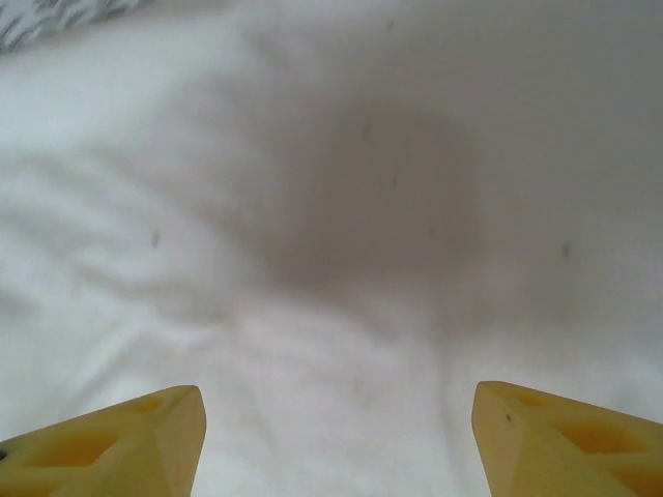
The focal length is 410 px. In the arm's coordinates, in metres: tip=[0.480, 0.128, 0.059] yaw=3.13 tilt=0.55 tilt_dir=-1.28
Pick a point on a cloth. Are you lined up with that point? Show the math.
Cloth: pixel (329, 214)
Spot straight below the gripper: (360, 366)
Gap right in the picture ≈ -0.010 m
Gap up in the picture ≈ 0.051 m
Picture right, in the arm's axes = (cos(yaw), sin(yaw)) = (cos(3.13), sin(3.13)) = (-1.000, 0.012)
Picture up, in the arm's axes = (-sin(yaw), cos(yaw)) = (-0.012, -1.000)
Move = gap right × picture right + gap up × picture up = -0.010 × (-1.000, 0.012) + 0.051 × (-0.012, -1.000) = (0.009, -0.051) m
Target = tip + move = (0.480, 0.128) + (0.009, -0.051) = (0.489, 0.077) m
Length of the move = √(0.009² + (-0.051)²) = 0.052 m
Lined up (within 0.02 m)? 0.052 ≥ 0.02, so no
